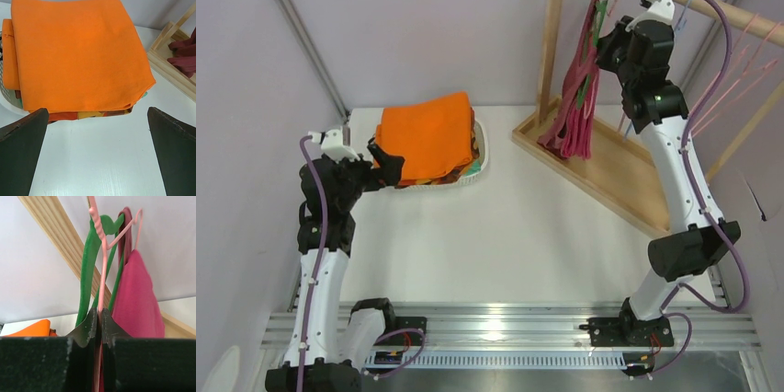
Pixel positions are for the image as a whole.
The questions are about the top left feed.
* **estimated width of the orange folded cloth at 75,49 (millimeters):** 284
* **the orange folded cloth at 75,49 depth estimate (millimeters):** 346
